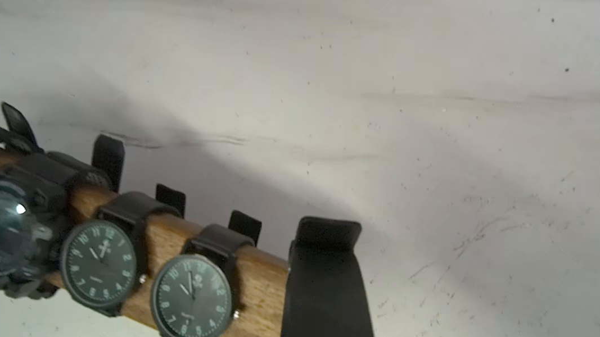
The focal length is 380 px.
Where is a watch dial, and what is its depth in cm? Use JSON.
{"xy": [97, 250], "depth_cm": 18.5}
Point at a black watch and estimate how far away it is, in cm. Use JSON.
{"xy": [15, 222], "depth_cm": 18.1}
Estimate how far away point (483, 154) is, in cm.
28.6
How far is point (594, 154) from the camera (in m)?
0.28
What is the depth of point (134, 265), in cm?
18.0
